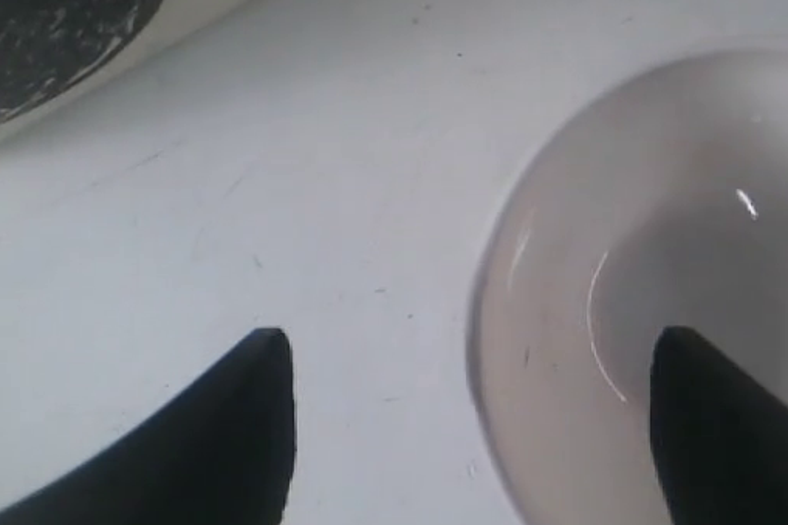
The lateral correction needed for the black scribbled circle is to the left.
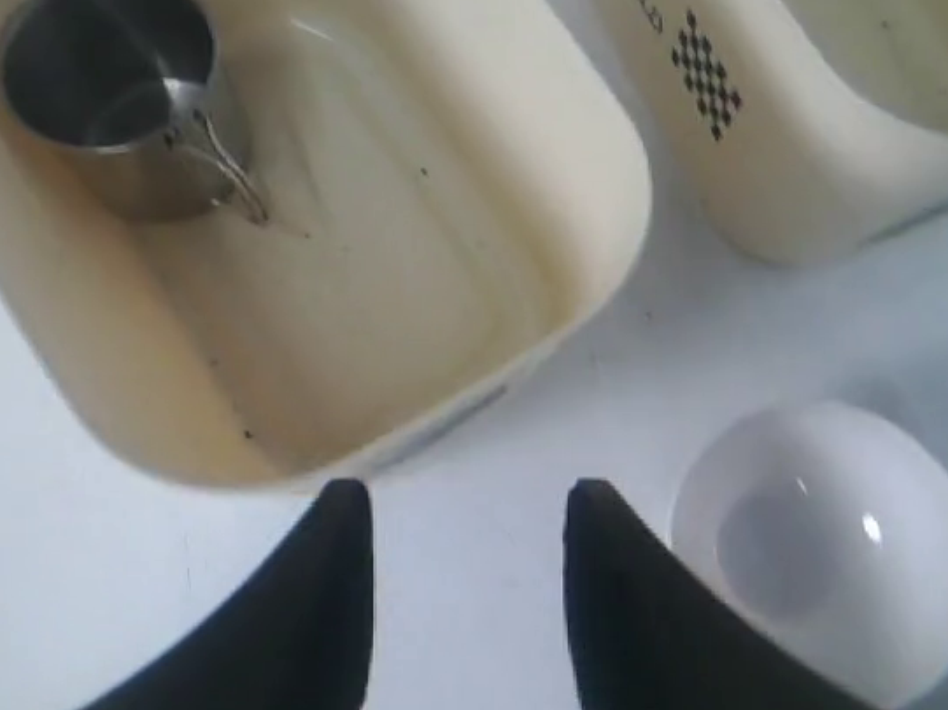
The lateral correction needed for the mug is to the left.
